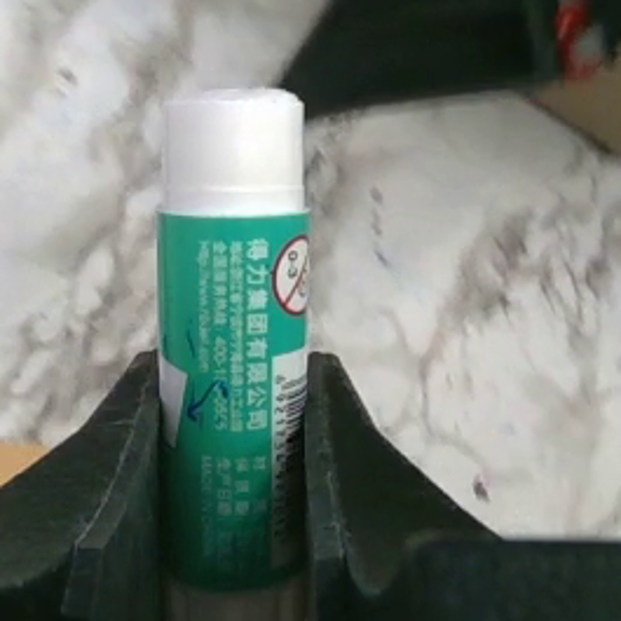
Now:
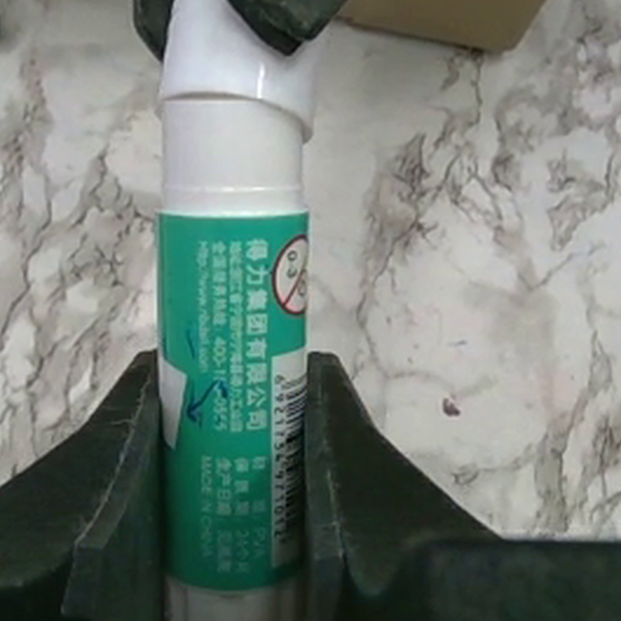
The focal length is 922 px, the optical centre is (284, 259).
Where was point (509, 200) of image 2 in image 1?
[593, 306]
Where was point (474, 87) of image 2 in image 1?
[593, 184]
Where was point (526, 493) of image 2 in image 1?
hidden
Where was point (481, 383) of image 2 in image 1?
[515, 474]
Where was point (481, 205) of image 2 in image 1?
[566, 300]
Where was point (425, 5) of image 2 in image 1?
[579, 89]
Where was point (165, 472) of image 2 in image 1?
on the gripper
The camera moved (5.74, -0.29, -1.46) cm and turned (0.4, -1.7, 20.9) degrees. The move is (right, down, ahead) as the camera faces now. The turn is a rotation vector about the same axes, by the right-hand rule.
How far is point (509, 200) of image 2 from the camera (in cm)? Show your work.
In image 1: (593, 306)
Lens distortion: small
With the camera's turn undone = (593, 306) rotated by (-0.4, 1.7, -20.9) degrees = (621, 193)
Disparity in x = 621 - 509 = 112 px
Pixels from centre = 621 - 284 = 337 px
Depth = (focal length × move right - pixels from centre × move ahead) / disparity = (922 × 5.74 - 337 × (-1.46)) / 112 = (5292.28 - (-492.02)) / 112 = 5784.3 / 112 = 51.6 cm
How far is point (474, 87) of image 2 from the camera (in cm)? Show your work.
In image 1: (593, 184)
Lens distortion: small
With the camera's turn undone = (593, 184) rotated by (-0.4, 1.7, -20.9) degrees = (576, 78)
Disparity in x = 576 - 474 = 102 px
Pixels from centre = 576 - 284 = 292 px
Depth = (focal length × move right - pixels from centre × move ahead) / disparity = (922 × 5.74 - 292 × (-1.46)) / 102 = (5292.28 - (-426.32)) / 102 = 5718.6 / 102 = 56.1 cm
